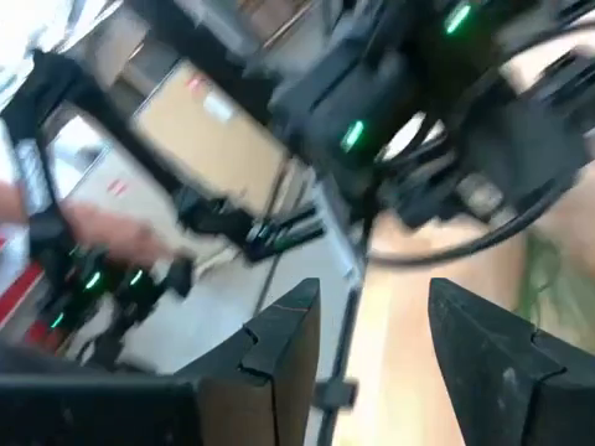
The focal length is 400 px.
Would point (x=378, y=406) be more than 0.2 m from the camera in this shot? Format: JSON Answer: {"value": true}
